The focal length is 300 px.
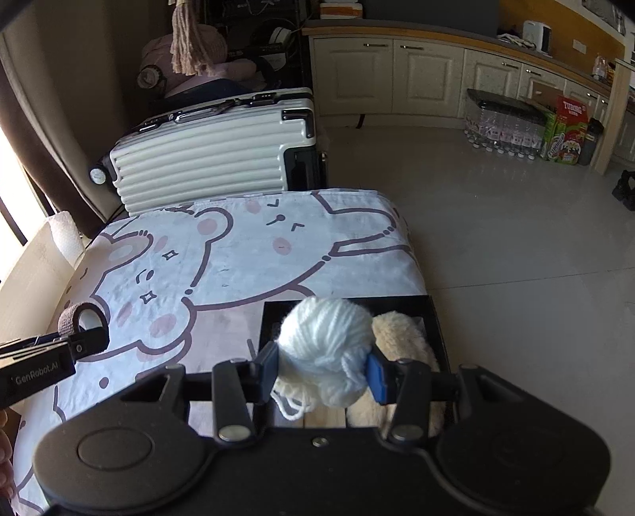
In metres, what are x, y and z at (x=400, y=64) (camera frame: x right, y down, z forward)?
(0.350, -0.962, 1.063)

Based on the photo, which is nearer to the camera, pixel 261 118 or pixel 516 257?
pixel 261 118

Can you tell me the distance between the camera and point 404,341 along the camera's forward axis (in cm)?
29.4

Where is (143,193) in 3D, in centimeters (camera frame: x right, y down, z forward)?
(-42.3, -19.5, 58.7)

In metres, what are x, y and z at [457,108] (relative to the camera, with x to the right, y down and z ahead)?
(0.674, -0.839, 1.206)

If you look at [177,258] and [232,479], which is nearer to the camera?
[232,479]

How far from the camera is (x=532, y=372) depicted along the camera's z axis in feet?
1.59

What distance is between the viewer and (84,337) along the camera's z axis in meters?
0.16

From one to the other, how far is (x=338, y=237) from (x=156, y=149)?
1.407 feet

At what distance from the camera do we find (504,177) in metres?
0.99

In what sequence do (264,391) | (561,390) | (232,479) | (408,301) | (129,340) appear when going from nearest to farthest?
1. (232,479)
2. (264,391)
3. (408,301)
4. (129,340)
5. (561,390)

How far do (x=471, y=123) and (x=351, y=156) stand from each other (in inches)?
24.94

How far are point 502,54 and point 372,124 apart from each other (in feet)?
2.65

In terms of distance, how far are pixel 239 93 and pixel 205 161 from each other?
0.26 meters

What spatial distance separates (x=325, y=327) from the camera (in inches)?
4.82

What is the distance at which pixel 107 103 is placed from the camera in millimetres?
573

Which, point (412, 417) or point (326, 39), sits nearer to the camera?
point (412, 417)

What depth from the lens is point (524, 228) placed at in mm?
780

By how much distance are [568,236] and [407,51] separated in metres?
1.02

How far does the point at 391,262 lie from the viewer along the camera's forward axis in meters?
0.47

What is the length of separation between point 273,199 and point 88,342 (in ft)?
1.59

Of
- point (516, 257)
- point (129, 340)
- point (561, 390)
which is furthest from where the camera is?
point (516, 257)

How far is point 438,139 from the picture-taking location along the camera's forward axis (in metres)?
1.20
